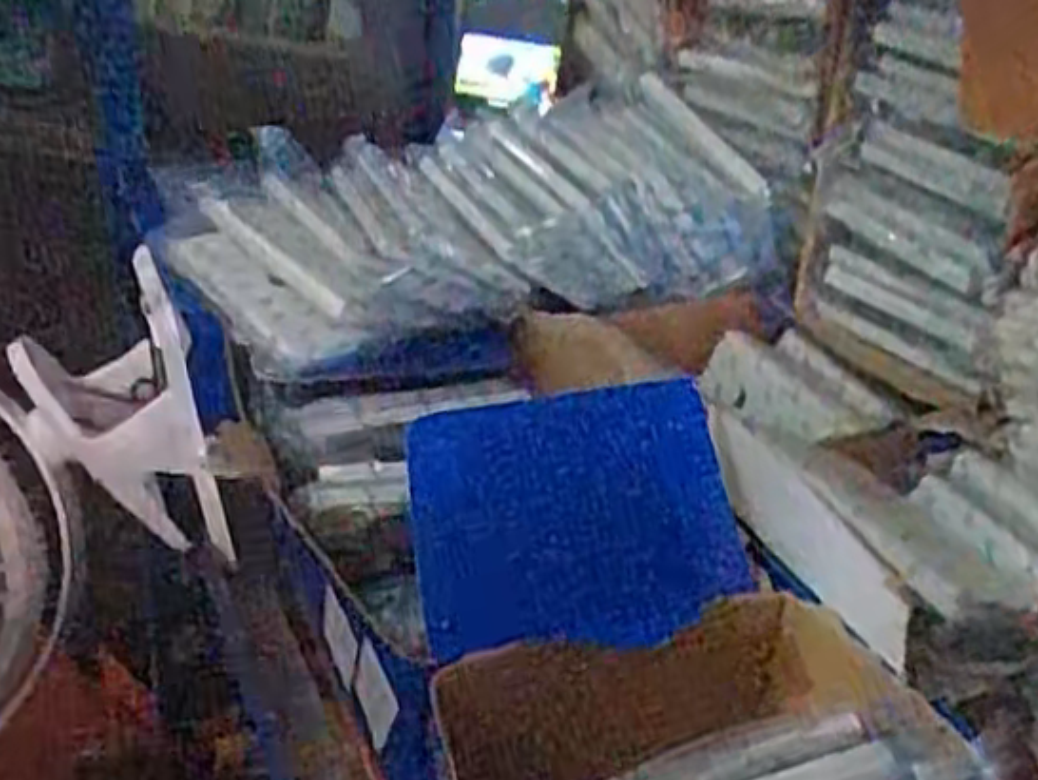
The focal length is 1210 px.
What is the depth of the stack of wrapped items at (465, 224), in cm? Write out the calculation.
Endpoints: (189, 281), (753, 166)
Real span ~ 31.6 cm
Span in the image = sqrt((753 - 189)**2 + (281 - 166)**2) = 576 px
Depth = focal length * real span / span in the image = 1210 * 31.6 / 576 = 66.4 cm
